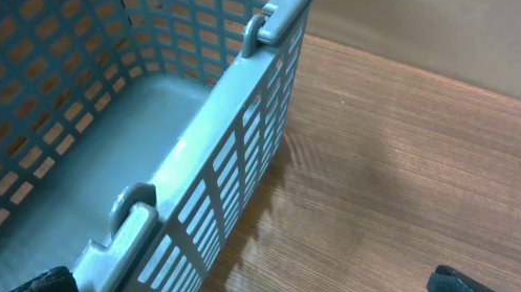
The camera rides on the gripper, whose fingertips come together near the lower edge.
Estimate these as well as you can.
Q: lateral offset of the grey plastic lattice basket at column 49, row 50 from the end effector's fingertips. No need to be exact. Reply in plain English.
Just about 211mm left.

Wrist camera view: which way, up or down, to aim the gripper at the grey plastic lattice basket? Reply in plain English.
Should be up.

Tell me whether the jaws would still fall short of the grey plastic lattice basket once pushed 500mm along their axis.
No

